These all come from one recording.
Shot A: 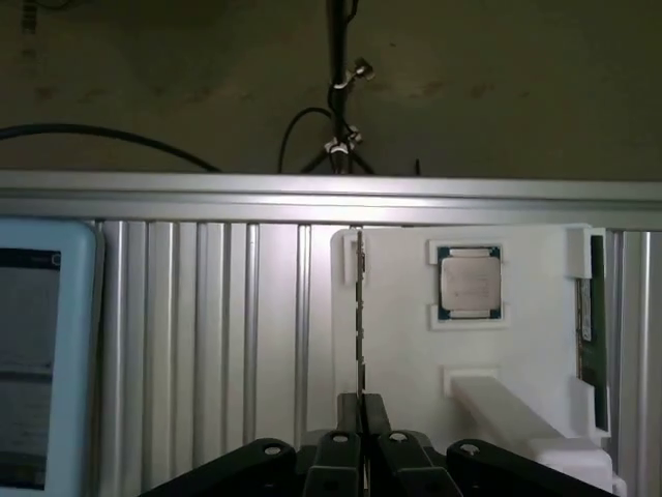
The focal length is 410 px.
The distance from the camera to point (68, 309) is 27.3 centimeters.
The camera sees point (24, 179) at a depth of 31.5 centimeters.
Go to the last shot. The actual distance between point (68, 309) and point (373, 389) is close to 22.1 centimeters.
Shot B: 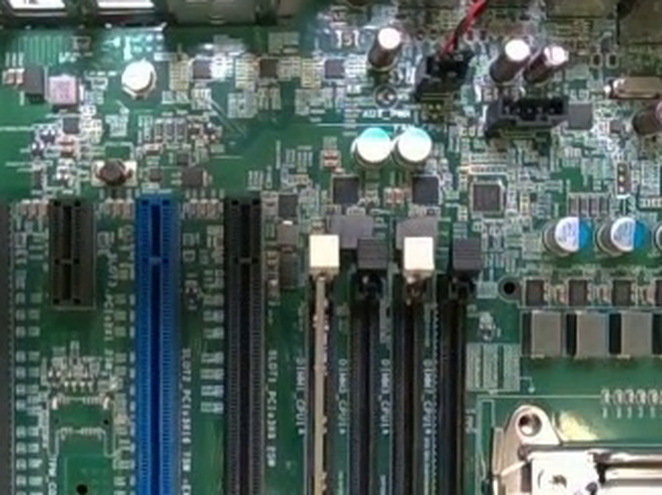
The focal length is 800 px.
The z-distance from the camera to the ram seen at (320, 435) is 18.6 centimeters.
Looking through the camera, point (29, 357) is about 18.6 centimeters away.
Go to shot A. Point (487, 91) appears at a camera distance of 118.1 centimeters.
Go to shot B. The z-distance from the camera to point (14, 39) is 19.3 centimeters.
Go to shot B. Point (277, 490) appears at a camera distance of 18.8 centimeters.
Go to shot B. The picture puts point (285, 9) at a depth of 19.7 centimeters.
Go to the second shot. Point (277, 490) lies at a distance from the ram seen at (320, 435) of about 1.7 centimeters.
